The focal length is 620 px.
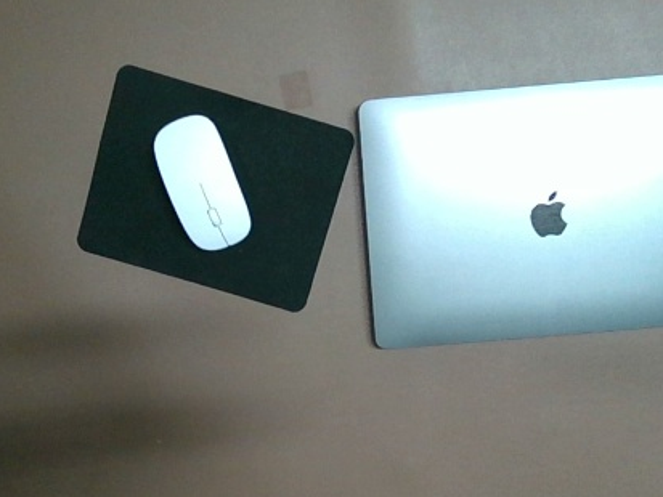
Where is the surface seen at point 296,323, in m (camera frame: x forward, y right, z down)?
(0.543, -0.031, 0.066)

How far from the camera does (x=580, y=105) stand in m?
0.53

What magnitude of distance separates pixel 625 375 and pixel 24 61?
58.4 centimetres

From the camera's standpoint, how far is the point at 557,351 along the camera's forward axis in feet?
1.80

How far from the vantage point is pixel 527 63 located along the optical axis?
1.737 feet

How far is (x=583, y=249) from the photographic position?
53.6 centimetres

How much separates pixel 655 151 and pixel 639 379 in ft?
0.65

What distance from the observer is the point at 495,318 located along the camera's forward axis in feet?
1.77

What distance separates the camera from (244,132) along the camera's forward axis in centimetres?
52.9

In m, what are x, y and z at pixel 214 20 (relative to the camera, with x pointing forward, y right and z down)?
(0.522, -0.096, -0.186)

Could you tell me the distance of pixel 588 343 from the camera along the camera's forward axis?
0.55m

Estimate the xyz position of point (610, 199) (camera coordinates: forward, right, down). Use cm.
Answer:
(53.4, 23.4, -4.0)

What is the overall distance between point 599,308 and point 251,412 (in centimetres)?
31.8

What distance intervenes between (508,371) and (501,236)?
0.12m

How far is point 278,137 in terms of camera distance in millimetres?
530

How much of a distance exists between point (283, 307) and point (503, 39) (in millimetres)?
287

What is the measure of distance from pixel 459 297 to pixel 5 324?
402mm

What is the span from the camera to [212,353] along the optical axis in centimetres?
54.4
